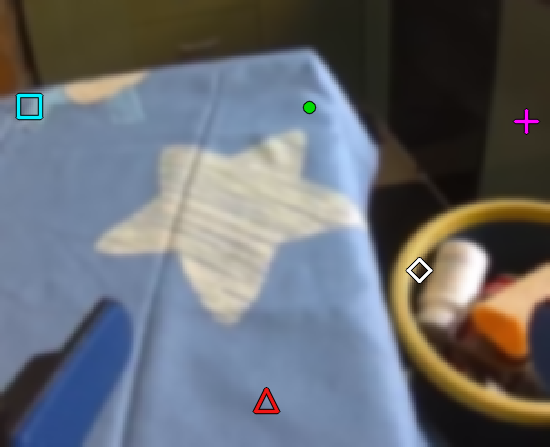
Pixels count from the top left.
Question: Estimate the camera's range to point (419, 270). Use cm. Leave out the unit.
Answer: 39

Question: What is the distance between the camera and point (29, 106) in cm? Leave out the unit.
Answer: 55

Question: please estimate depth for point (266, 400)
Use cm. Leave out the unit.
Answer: 25

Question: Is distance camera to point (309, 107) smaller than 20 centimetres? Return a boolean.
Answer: false

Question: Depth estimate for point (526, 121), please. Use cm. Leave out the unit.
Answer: 87

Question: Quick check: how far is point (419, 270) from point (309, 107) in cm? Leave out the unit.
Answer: 22

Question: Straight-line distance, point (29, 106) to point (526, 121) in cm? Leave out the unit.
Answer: 89

